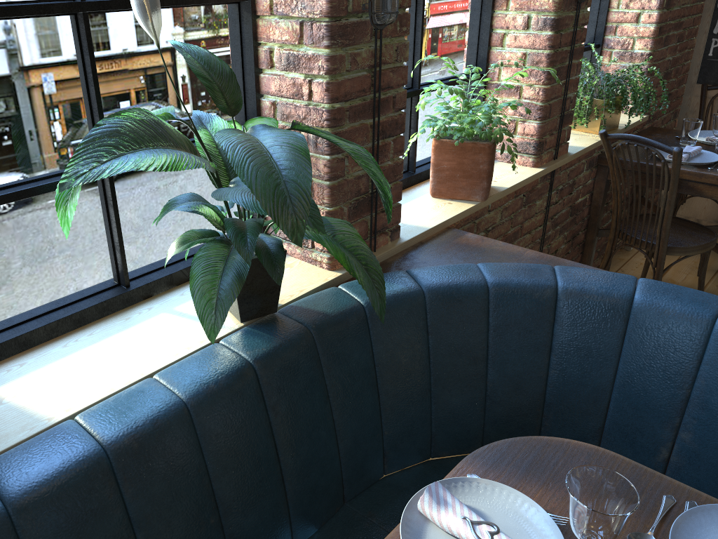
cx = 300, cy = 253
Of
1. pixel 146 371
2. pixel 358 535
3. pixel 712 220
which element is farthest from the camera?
pixel 712 220

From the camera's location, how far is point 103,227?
1.44 metres

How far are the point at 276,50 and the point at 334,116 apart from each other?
23 centimetres

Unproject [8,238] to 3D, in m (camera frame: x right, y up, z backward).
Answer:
(-0.61, 0.03, -1.29)

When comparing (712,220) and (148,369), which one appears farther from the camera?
(712,220)

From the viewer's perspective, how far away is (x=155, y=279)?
154 centimetres

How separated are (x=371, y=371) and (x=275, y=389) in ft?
0.97

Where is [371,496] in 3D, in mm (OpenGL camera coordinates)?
(179, -602, -1531)

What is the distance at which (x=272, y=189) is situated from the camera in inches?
40.6

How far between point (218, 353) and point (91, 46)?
2.26 ft

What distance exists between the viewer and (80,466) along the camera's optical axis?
40.3 inches

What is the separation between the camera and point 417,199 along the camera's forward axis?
2.14 m

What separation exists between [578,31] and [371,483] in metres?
1.86

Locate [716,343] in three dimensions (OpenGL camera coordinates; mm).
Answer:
(931, -201, -1383)

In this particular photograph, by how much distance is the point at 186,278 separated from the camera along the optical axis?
1609mm

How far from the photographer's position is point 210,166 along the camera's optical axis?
1.15 metres

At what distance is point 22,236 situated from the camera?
131 cm

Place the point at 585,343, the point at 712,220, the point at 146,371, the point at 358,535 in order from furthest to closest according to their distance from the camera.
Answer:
the point at 712,220 → the point at 585,343 → the point at 358,535 → the point at 146,371

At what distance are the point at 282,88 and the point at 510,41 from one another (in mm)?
1217

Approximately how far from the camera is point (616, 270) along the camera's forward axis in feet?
11.2

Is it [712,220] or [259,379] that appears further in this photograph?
[712,220]

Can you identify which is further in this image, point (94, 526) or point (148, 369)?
point (148, 369)

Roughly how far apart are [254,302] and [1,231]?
55cm
